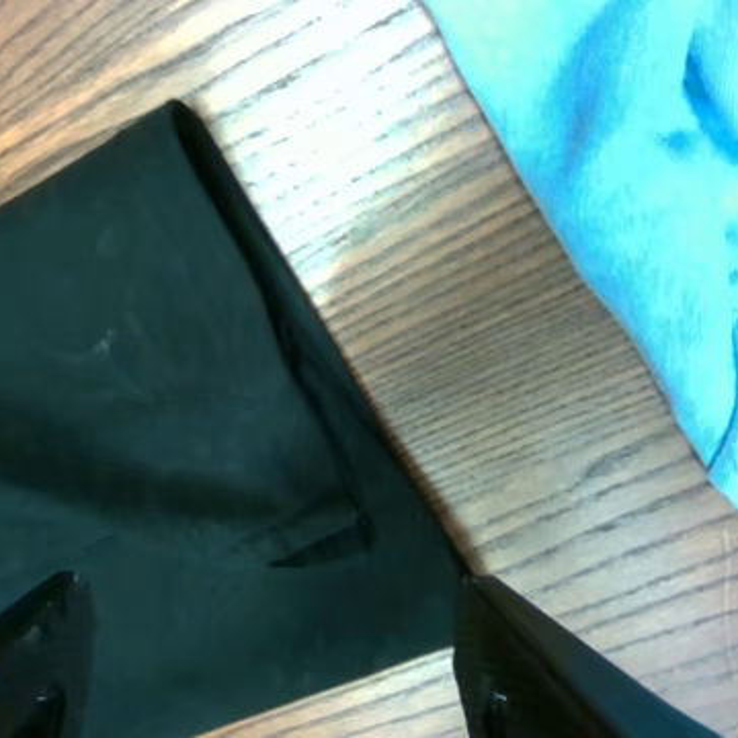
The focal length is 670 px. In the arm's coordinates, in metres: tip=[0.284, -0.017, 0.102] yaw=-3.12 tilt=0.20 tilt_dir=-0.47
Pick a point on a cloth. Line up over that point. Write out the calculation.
Cloth: pixel (712, 124)
Going straight down, the gripper lands at: (339, 366)
Gap right in the picture ≈ 0.080 m
Gap up in the picture ≈ 0.068 m
Picture right, in the arm's axes = (cos(yaw), sin(yaw)) = (cos(-3.12), sin(-3.12)) = (-1.000, -0.022)
Picture up, in the arm's axes = (-sin(yaw), cos(yaw)) = (0.022, -1.000)
Move = gap right · picture right + gap up · picture up = 0.080 · (-1.000, -0.022) + 0.068 · (0.022, -1.000) = (-0.079, -0.070) m
Goal = tip + move = (0.284, -0.017) + (-0.079, -0.070) = (0.205, -0.087) m
Distance to move = √((-0.079)² + (-0.070)²) = 0.106 m
Lined up already (within 0.02 m)? 0.106 ≥ 0.02, so no
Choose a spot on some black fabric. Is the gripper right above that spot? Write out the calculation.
Black fabric: pixel (74, 402)
Going straight down, the gripper lands at: (339, 366)
Gap right in the picture ≈ -0.086 m
Gap up in the picture ≈ -0.019 m
Picture right, in the arm's axes = (cos(yaw), sin(yaw)) = (cos(-3.12), sin(-3.12)) = (-1.000, -0.022)
Picture up, in the arm's axes = (-sin(yaw), cos(yaw)) = (0.022, -1.000)
Move = gap right · picture right + gap up · picture up = -0.086 · (-1.000, -0.022) + (-0.019) · (0.022, -1.000) = (0.086, 0.021) m
Goal = tip + move = (0.284, -0.017) + (0.086, 0.021) = (0.370, 0.004) m
Distance to move = √(0.086² + 0.021²) = 0.089 m
Lined up (within 0.02 m)? 0.089 ≥ 0.02, so no
